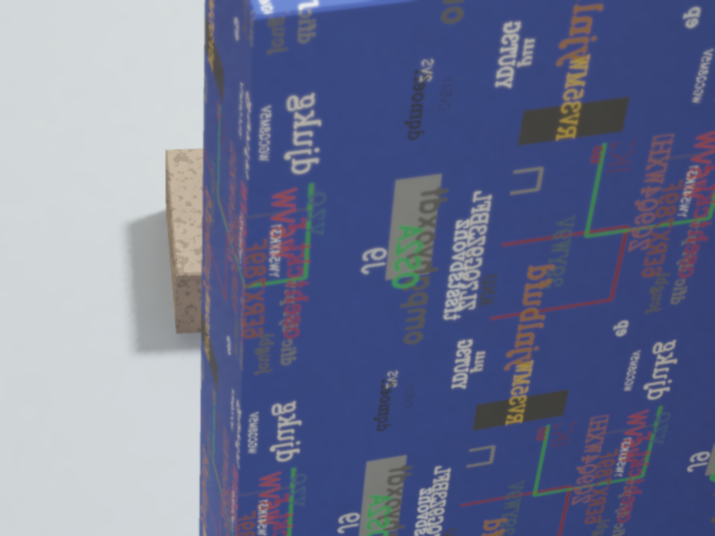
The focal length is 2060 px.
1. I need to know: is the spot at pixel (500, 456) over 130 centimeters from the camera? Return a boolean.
False
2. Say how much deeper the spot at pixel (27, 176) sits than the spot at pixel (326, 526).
22.7 centimeters.
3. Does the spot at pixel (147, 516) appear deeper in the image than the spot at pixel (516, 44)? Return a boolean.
True
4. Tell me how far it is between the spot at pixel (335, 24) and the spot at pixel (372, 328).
10.9 centimeters.
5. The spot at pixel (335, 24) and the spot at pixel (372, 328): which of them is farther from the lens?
The spot at pixel (372, 328).
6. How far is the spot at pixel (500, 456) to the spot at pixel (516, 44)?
16.2 centimeters.
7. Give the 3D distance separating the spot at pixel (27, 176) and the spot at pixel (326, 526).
28.4 centimeters.
